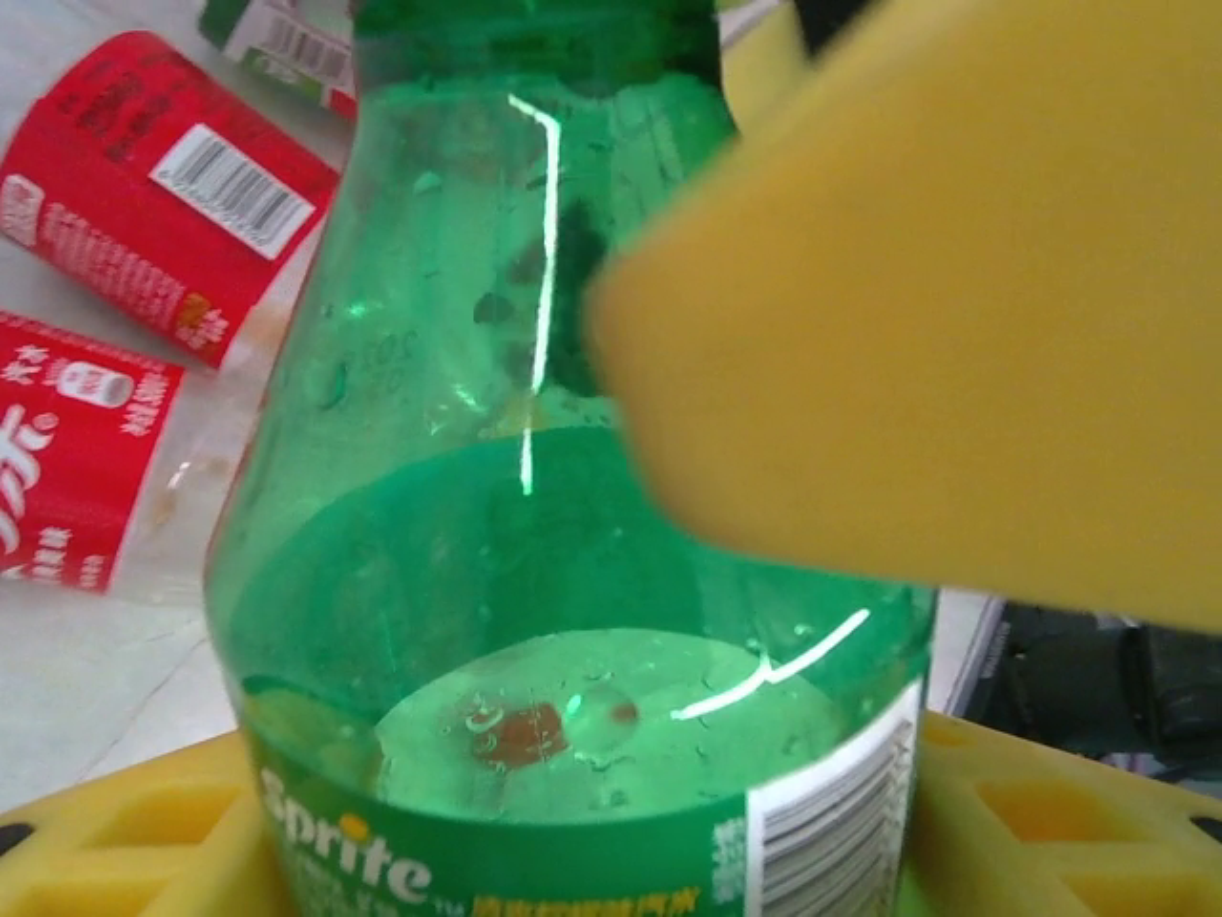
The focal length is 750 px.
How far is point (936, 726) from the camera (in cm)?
8.1
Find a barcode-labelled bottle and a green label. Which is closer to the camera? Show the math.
Barcode-labelled bottle: at (146, 182), depth ≈ 18.3 cm
Green label: at (358, 854), depth ≈ 5.0 cm
Comparison: 5.0 < 18.3
Answer: green label
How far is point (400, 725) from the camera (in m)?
0.049
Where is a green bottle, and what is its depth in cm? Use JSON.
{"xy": [520, 702], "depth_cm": 4.8}
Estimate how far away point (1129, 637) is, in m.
0.378
